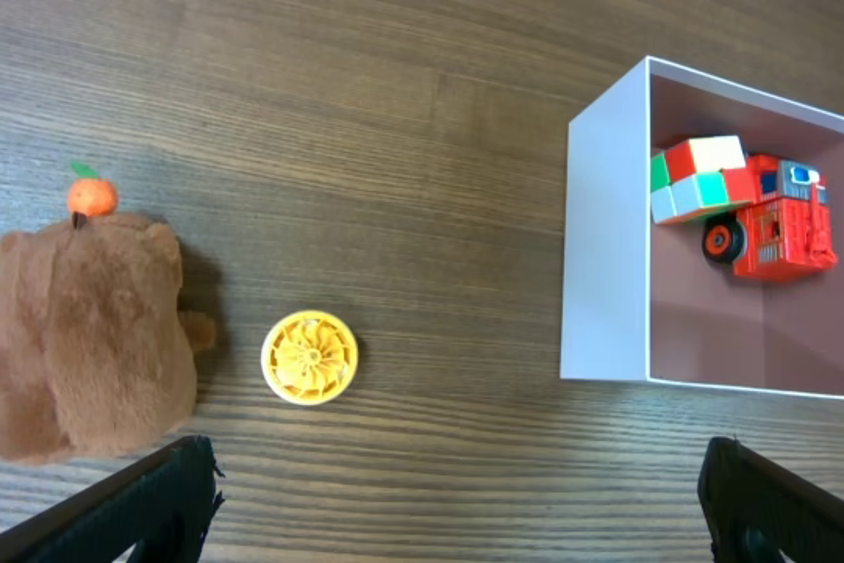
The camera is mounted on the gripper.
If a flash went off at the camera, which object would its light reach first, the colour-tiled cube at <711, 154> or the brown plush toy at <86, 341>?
The brown plush toy.
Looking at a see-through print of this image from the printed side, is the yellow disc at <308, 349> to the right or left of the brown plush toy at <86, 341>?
Right.
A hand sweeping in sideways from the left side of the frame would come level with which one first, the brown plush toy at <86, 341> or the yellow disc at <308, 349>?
The brown plush toy.
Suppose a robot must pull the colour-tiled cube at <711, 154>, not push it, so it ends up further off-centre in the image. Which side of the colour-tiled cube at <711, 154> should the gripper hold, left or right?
Right.
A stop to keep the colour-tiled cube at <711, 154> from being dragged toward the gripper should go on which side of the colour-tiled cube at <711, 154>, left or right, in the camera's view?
Left.
